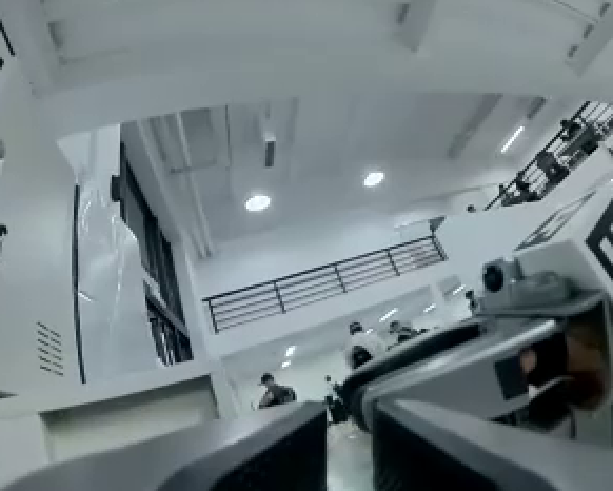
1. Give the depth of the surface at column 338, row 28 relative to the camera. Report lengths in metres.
1.47 metres
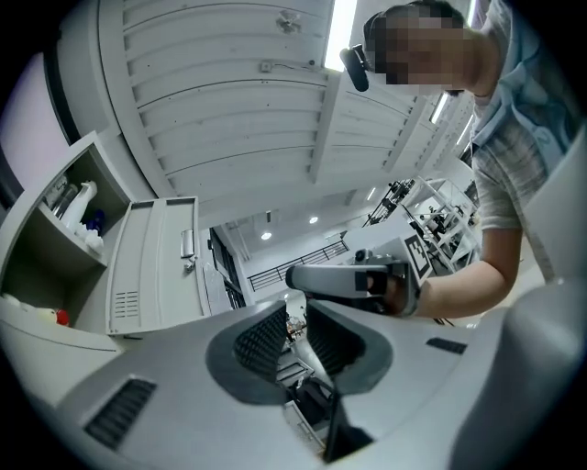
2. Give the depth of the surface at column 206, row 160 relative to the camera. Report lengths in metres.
1.18 metres
